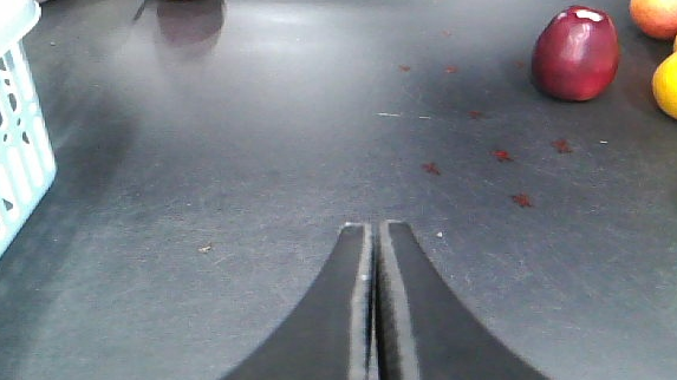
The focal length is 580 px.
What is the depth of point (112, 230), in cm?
41.6
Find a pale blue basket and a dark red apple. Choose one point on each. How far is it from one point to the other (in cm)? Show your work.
Pale blue basket: at (24, 157), depth ~ 40.1 cm
Dark red apple: at (575, 56), depth ~ 52.5 cm
Offset in the image plane ~ 42.8 cm
Depth offset = 52.5 - 40.1 = 12.4 cm
Straight-line distance = sqrt(offset in the image plane**2 + depth offset**2) = sqrt(42.8**2 + 12.4**2) = 44.6 cm
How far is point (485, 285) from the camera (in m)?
0.39
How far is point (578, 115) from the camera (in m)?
0.55
